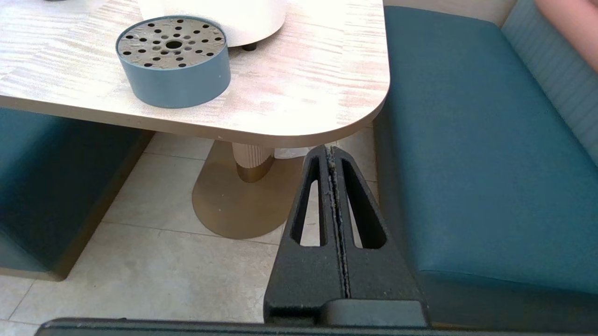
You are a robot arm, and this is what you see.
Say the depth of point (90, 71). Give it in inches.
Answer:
About 14.4 in from the camera.
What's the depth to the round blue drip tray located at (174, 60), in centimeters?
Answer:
31.9 cm or so.
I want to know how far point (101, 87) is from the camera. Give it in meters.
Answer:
Close to 0.348 m.
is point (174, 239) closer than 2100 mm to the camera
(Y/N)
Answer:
Y
